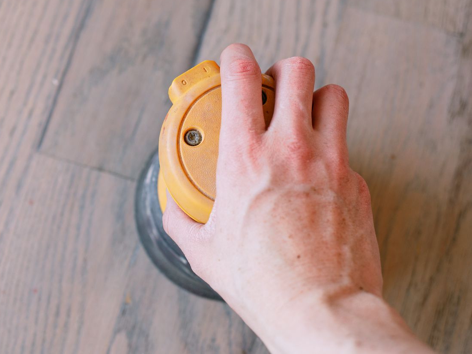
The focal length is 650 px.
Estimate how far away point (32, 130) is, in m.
0.545
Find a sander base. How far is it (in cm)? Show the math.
Pixel: (161, 239)
Edge pixels: (138, 180), (199, 295)
Size in pixels = sqrt((199 - 138)**2 + (295 - 180)**2) = 130 px
Real size ~ 10.2 cm
Distance = focal length * real size / size in pixels = 650 * 10.2 / 130 = 51.0 cm
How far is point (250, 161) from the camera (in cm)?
34.5
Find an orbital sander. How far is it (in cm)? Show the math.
Pixel: (185, 168)
Edge pixels: (162, 272), (210, 60)
Size in pixels = sqrt((210 - 162)**2 + (272 - 60)**2) = 217 px
Real size ~ 12.6 cm
Distance = focal length * real size / size in pixels = 650 * 12.6 / 217 = 37.7 cm
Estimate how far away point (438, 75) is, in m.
0.560
